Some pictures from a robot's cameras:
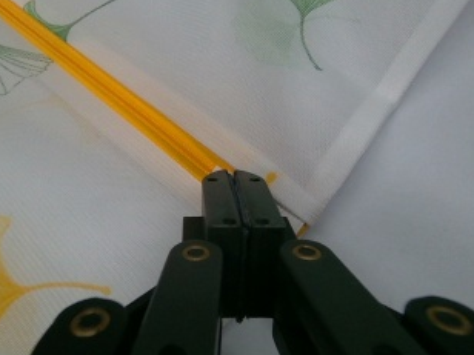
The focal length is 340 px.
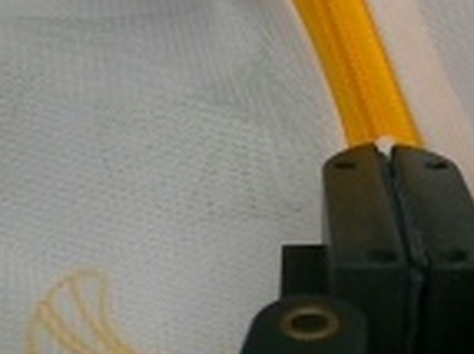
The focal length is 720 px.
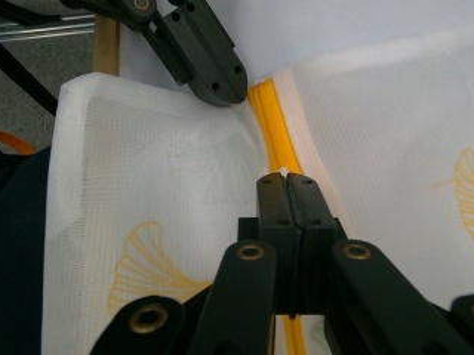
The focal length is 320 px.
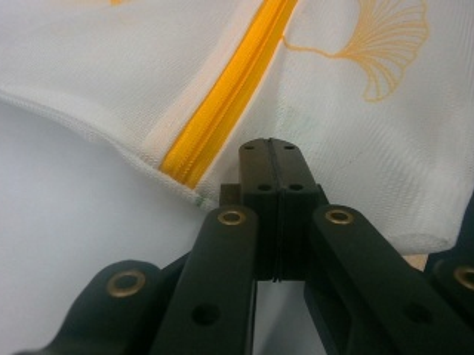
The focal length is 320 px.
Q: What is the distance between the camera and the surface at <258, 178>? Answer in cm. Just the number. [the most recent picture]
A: 8.3
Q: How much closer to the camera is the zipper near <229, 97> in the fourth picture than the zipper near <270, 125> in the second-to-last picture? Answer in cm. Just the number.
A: 2.3
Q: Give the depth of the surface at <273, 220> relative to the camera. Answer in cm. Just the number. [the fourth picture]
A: 8.0
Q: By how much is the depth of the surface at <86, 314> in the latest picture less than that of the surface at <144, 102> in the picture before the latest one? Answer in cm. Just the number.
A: 8.2
